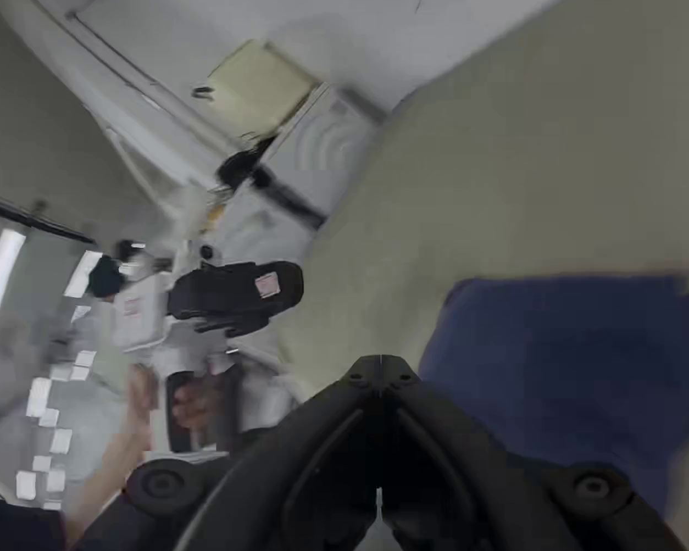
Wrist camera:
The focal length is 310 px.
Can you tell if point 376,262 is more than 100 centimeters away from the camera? No.
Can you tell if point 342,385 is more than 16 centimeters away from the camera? No.
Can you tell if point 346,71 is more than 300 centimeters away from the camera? No.
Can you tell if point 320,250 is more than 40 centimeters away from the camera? Yes.
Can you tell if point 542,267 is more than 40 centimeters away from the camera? No.
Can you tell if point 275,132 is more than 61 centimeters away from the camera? Yes.
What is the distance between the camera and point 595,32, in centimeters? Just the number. 29.0
